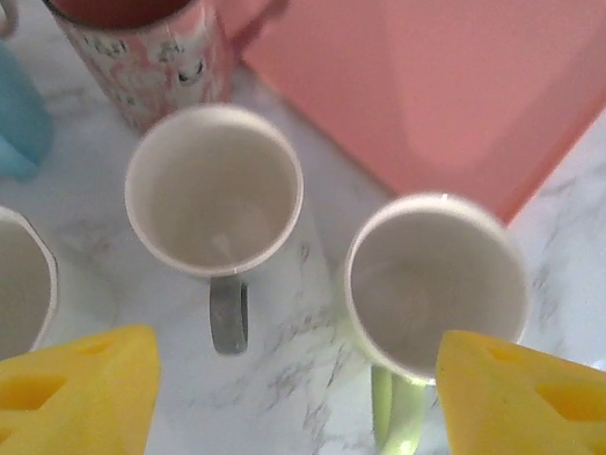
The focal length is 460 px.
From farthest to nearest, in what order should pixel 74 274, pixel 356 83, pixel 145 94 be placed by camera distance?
pixel 356 83
pixel 145 94
pixel 74 274

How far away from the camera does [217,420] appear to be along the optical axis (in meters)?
0.27

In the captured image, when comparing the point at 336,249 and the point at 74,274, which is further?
the point at 336,249

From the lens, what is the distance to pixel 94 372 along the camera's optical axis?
0.07 m

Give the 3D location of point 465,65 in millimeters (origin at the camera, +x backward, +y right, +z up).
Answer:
(-344, 124, 124)

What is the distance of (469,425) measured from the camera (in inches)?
3.17

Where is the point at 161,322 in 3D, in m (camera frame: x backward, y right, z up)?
(-0.285, -0.089, -0.059)

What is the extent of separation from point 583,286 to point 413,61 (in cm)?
19.9

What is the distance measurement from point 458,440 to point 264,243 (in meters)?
0.22

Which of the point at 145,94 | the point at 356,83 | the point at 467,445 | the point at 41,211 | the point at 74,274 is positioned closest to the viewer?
the point at 467,445

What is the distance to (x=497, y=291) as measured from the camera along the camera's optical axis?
216 mm

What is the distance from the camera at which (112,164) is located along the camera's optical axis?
1.016ft

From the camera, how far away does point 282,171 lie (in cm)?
22.8

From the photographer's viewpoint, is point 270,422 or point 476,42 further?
point 476,42

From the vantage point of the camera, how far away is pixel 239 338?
206 mm

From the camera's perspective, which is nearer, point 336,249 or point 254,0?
point 336,249

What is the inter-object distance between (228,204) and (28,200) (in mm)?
136

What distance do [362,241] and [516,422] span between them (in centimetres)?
14.7

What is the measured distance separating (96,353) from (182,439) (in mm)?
218

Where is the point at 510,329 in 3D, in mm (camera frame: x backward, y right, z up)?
(-200, 90, -44)

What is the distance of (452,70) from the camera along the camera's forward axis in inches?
13.47

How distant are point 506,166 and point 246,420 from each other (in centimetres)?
24.5

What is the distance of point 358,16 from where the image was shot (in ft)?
1.15
